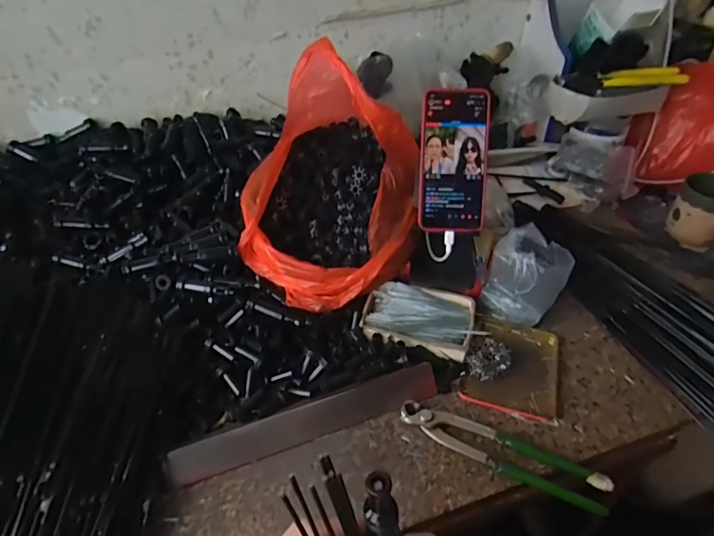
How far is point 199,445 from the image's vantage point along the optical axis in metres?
0.445

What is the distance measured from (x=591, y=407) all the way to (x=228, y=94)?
697 mm

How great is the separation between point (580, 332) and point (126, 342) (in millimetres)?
535

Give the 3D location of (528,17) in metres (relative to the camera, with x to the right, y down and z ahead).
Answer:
(0.310, -0.452, 0.828)

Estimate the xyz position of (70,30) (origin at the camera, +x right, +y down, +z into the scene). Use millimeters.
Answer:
(-403, -334, 648)

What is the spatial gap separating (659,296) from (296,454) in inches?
18.55

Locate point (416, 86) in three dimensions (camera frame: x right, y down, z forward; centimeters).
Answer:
(9.3, -28.2, 71.5)

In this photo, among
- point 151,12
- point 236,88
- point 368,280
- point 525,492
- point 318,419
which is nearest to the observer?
point 525,492

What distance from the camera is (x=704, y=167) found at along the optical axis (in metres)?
0.797

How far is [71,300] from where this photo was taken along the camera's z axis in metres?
0.545

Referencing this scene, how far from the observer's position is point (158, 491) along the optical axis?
42.5cm

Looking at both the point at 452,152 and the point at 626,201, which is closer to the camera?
the point at 452,152

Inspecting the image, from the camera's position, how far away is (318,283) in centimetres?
53.1

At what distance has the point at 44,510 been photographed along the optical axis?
1.258ft

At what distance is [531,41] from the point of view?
0.829 m

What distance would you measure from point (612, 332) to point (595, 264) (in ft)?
0.334

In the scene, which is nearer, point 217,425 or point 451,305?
point 217,425

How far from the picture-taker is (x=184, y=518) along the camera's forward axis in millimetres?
418

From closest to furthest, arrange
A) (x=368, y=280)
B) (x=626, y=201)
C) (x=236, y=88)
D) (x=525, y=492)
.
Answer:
(x=525, y=492) → (x=368, y=280) → (x=236, y=88) → (x=626, y=201)

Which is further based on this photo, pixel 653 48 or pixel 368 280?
pixel 653 48

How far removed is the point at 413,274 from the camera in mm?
581

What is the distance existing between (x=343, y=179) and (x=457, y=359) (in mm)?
268

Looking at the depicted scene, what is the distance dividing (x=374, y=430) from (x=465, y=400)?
105mm
